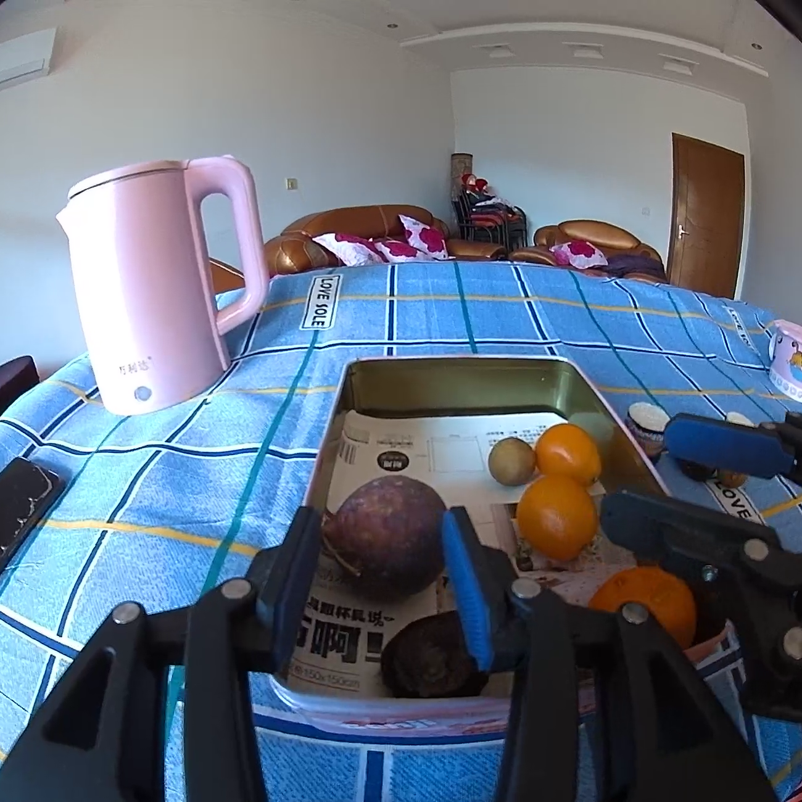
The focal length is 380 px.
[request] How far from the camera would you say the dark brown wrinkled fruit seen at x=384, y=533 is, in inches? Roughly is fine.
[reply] approximately 5in
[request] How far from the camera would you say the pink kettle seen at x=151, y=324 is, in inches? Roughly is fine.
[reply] approximately 11in
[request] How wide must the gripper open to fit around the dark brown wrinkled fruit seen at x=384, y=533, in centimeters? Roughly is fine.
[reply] approximately 4cm
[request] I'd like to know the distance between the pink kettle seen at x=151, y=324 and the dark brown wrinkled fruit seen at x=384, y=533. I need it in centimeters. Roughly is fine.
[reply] approximately 27cm
